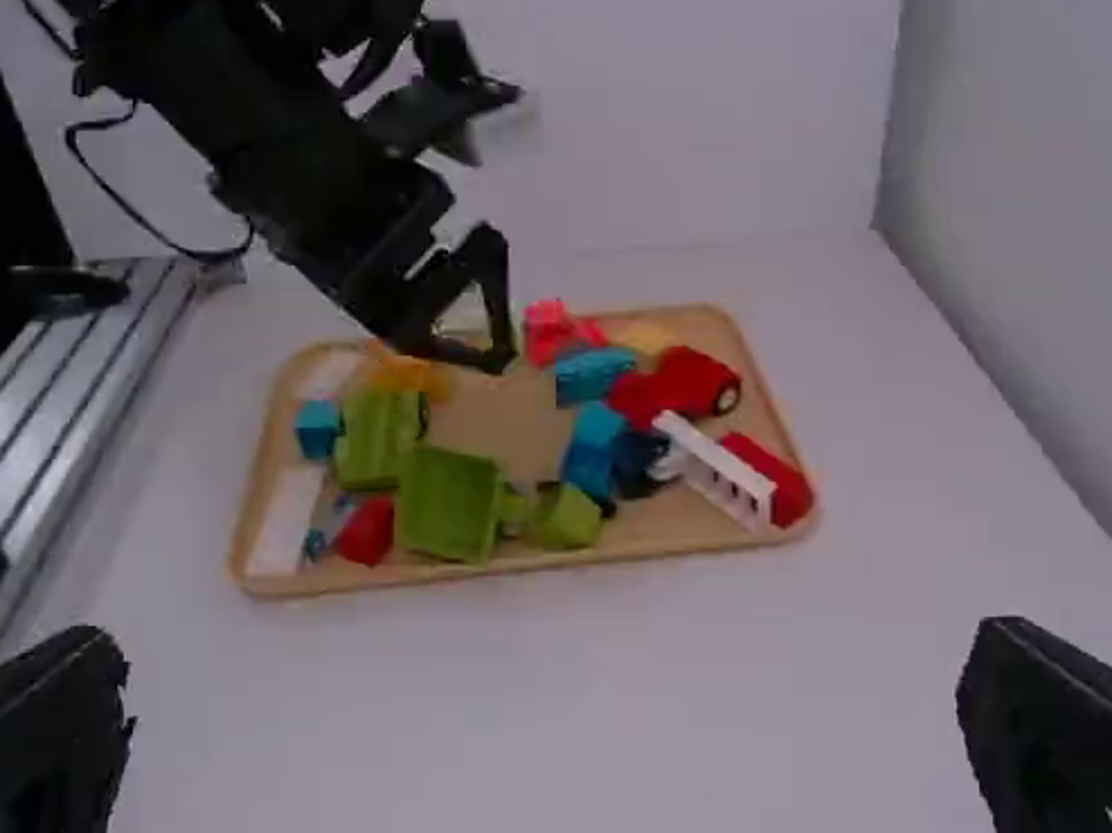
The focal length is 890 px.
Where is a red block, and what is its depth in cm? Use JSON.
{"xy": [365, 541], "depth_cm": 54.9}
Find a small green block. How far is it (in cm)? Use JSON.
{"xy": [566, 523], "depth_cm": 54.3}
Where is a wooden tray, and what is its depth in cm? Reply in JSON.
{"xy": [505, 417], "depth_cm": 67.0}
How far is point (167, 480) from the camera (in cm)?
64.5
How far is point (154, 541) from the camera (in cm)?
59.4
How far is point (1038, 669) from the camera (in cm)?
8.1
